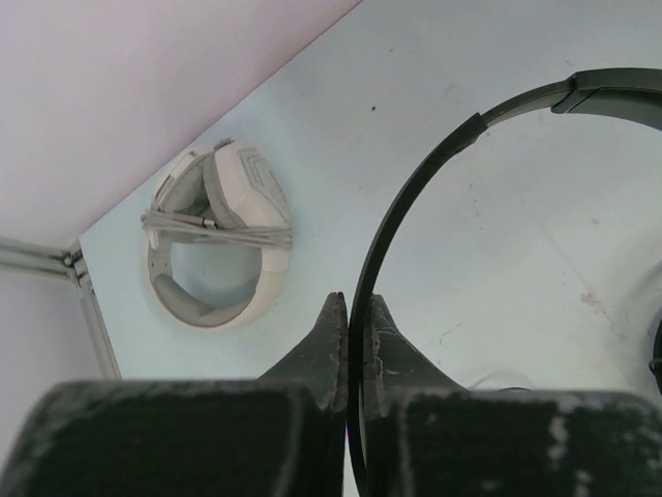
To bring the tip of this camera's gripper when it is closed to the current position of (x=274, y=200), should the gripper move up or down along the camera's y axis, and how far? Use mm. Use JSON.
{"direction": "up", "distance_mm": 68}

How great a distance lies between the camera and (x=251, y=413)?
0.03 m

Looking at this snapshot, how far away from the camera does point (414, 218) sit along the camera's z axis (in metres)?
0.46

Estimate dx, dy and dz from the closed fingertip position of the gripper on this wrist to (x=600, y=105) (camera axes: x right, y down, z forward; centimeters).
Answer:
(5.8, -5.4, -4.3)

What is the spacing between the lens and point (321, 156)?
52.2 cm

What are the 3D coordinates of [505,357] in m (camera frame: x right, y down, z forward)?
(0.159, 0.099, 0.393)

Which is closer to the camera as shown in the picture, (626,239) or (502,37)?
(626,239)

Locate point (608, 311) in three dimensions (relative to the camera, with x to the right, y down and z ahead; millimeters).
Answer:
(241, 54, 365)

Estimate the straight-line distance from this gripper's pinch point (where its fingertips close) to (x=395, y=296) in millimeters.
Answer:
307

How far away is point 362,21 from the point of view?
1.772 ft

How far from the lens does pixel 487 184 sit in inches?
17.04

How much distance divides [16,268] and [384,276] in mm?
515

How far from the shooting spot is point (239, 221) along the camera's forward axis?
45.3 centimetres

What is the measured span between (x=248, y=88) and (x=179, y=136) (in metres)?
0.11

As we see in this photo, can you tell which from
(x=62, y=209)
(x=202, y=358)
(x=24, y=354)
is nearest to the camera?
(x=202, y=358)

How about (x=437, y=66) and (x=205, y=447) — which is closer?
(x=205, y=447)

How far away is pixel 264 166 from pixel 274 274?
115mm

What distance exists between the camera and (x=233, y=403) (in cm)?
3.4

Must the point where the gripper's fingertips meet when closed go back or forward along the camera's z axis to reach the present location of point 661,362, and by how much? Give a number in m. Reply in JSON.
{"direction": "forward", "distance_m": 0.169}

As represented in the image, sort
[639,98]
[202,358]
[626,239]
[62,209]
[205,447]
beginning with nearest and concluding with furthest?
[205,447] < [639,98] < [626,239] < [202,358] < [62,209]

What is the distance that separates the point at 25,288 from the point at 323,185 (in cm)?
44.1

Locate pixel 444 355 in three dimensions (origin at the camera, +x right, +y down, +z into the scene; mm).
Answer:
(109, 102, 416)

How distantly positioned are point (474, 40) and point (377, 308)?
44.8cm

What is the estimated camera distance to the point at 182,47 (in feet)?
1.66

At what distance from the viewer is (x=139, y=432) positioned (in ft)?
0.11

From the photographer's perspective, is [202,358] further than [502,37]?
Yes

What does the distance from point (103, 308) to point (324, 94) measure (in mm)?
403
